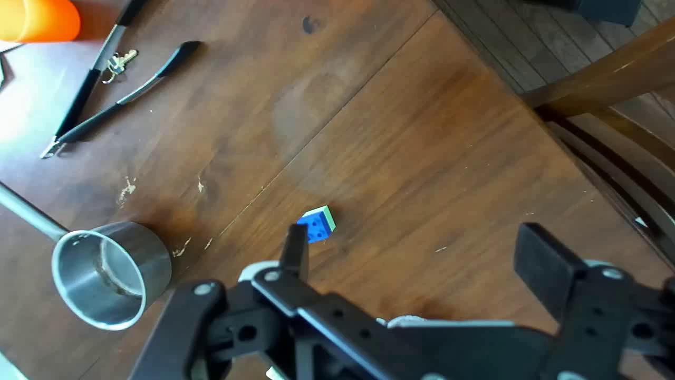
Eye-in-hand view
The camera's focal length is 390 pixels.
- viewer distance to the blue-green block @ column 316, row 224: 49.0 cm
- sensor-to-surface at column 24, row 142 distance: 62.3 cm
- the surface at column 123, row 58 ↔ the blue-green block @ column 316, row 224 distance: 35.6 cm
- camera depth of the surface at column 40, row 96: 59.1 cm
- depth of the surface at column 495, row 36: 114.0 cm
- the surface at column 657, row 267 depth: 44.3 cm
